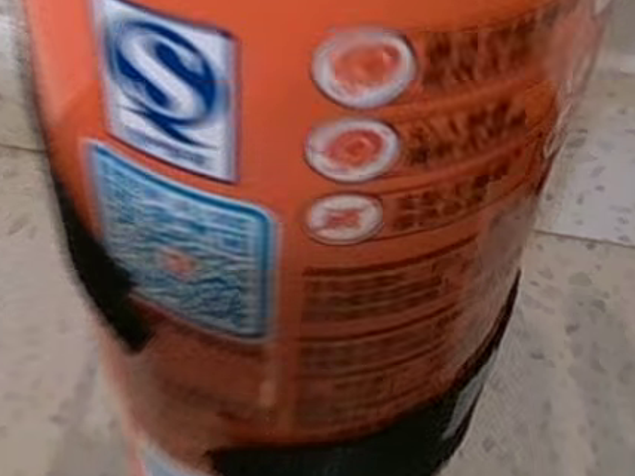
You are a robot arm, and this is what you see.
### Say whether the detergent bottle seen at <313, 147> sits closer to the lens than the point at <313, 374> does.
Yes

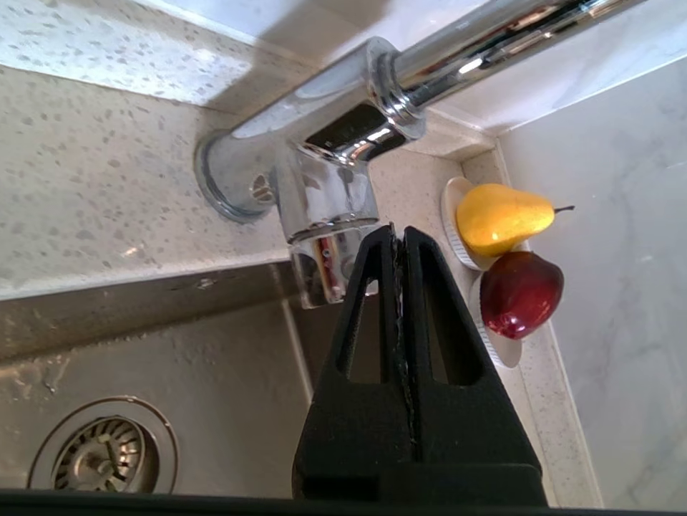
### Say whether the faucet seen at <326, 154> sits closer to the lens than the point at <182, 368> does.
Yes

